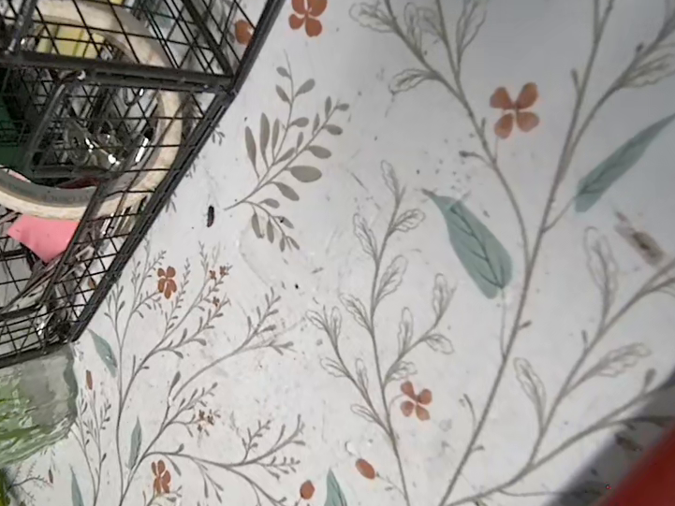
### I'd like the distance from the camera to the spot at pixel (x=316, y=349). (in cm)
22.9

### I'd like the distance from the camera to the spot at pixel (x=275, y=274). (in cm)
23.7

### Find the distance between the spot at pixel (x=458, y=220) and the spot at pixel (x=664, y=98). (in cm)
5.9

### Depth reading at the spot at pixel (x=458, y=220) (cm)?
18.9

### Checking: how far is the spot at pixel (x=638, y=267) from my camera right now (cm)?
16.2

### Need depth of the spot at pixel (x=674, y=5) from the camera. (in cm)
15.0

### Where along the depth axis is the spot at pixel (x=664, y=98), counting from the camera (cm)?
15.4

